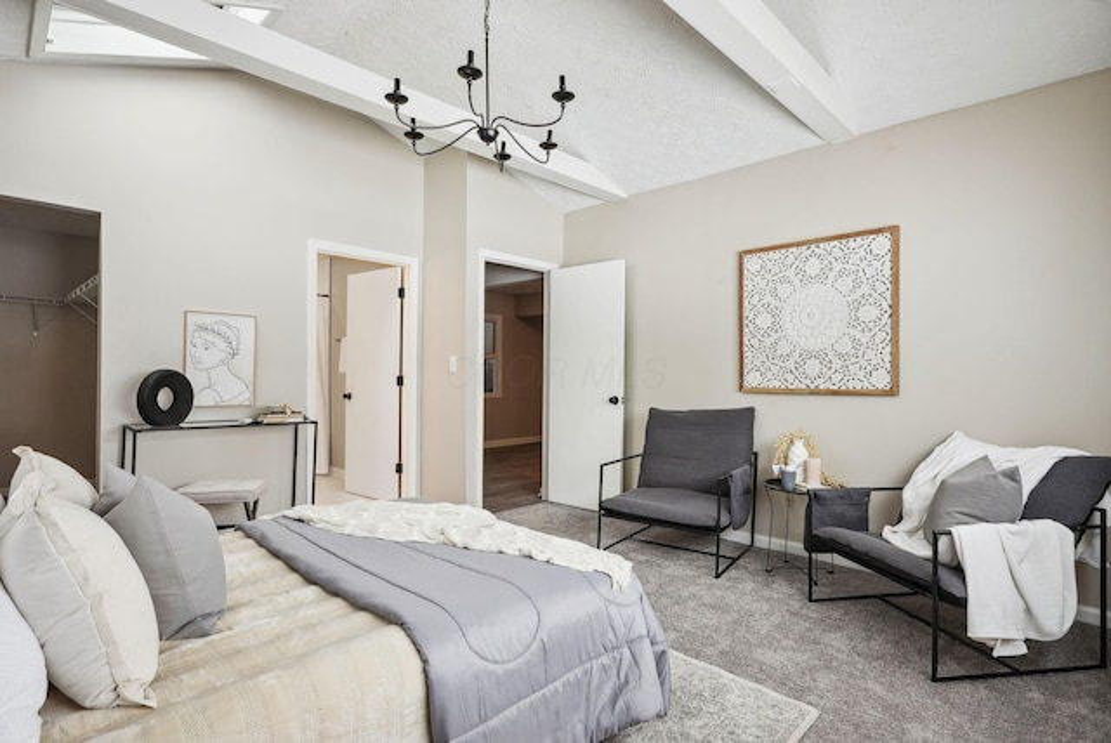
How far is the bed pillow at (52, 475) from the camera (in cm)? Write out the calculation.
Edges: (10, 483), (97, 493)
True size ≈ 24.2 cm
Size in the image = √((97 - 10)² + (493 - 483)²) = 88 px
Focal length ≈ 570 px
Depth = focal length × true size / size in the image = 570 × 24.2 / 88 = 156.8 cm
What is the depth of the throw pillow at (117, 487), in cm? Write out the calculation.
Edges: (116, 466), (101, 516)
True size ≈ 15.4 cm
Size in the image = √((116 - 101)² + (516 - 466)²) = 52 px
Depth = focal length × true size / size in the image = 570 × 15.4 / 52 = 168.8 cm
